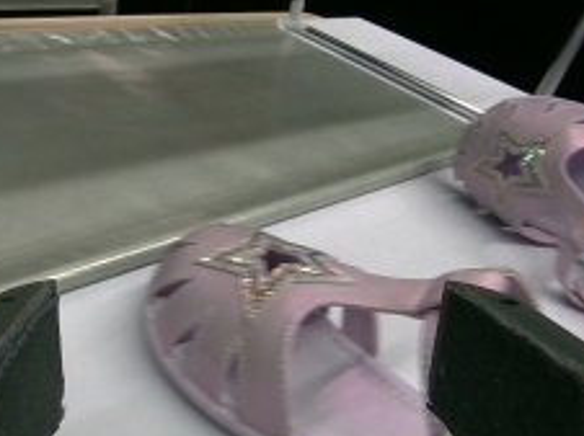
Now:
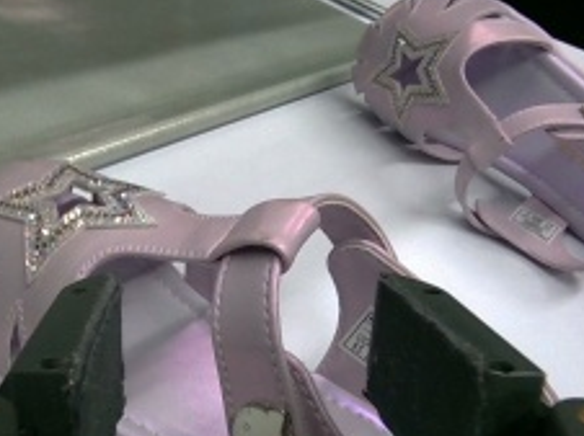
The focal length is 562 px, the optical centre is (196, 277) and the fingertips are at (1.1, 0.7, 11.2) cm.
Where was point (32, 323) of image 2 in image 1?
[253, 355]
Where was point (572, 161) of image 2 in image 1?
out of view
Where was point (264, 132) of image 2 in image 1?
[378, 210]
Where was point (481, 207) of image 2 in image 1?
[581, 287]
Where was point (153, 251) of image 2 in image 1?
[357, 303]
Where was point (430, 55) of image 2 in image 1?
[531, 152]
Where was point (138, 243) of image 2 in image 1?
[345, 296]
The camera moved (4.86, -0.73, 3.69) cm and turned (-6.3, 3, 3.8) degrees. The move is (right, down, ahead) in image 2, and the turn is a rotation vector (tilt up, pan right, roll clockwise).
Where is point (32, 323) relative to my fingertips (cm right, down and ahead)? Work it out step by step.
In image 1: (253, 355)
Lens distortion: small
Corrected for the turn = (253, 355) rotated by (6.3, -3, -3.8) degrees = (226, 290)
Disparity in x = 226 - 32 = 194 px
Pixels from centre = 226 - 196 = 30 px
Depth = (focal length * move right - pixels from centre * move ahead) / disparity = (562 * 4.86 - 30 * 3.69) / 194 = (2731.32 - 110.7) / 194 = 2620.62 / 194 = 13.5 cm
Right of the camera = (x - centre x) * depth / focal length = (32 - 196) * 13.5 / 562 = -3.9 cm
Down from the camera = (y - centre y) * depth / focal length = (323 - 277) * 13.5 / 562 = 1.1 cm
Offset = (right, down, depth) - fingertips = (-3.9, 1.1, 13.5) - (1.1, 0.7, 11.2) = (-5.0, 0.4, 2.3) cm
Between the fingers? no
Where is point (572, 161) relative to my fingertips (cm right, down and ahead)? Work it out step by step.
In image 1: out of view, so can't triangulate
Depth by eye ≈ 24.2 cm
Right of the camera ≈ 16.4 cm
Down from the camera ≈ -5.1 cm
Offset = (right, down, depth) - fingertips = (16.4, -5.1, 24.2) - (1.1, 0.7, 11.2) = (15.3, -5.8, 13.0) cm
Between the fingers? no
